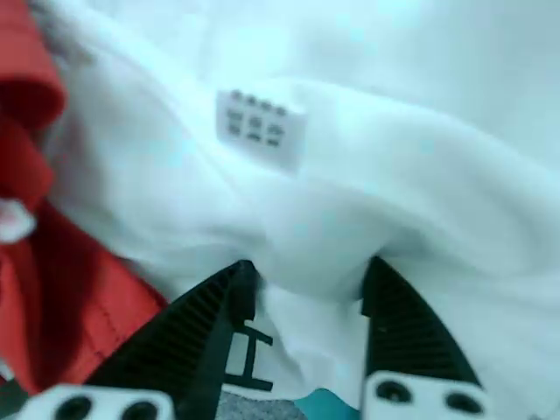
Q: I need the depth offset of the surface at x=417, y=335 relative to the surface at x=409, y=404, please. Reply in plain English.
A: Compared with the surface at x=409, y=404, the surface at x=417, y=335 is farther from the lens by 2.1 cm.
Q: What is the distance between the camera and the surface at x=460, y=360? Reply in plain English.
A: The camera sees the surface at x=460, y=360 at a depth of 8.6 cm.
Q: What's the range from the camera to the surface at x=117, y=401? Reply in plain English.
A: The camera's distance to the surface at x=117, y=401 comes out to 7.2 cm.
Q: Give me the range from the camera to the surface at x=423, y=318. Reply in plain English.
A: Relative to the camera, the surface at x=423, y=318 sits at a depth of 9.8 cm.
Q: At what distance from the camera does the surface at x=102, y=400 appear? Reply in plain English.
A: The range from the camera to the surface at x=102, y=400 is 7.2 cm.
